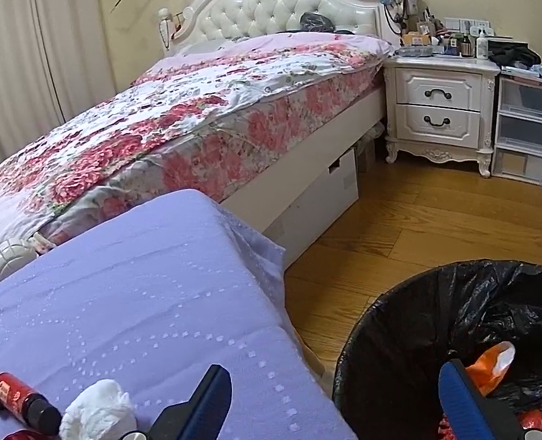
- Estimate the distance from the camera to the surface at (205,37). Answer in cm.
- 233.0 centimeters
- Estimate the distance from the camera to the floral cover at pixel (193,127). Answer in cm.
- 73.7 centimeters
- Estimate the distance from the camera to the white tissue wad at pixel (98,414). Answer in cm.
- 12.1 centimeters
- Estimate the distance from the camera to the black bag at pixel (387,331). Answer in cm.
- 26.5 centimeters
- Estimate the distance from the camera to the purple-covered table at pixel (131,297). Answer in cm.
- 23.7 centimeters
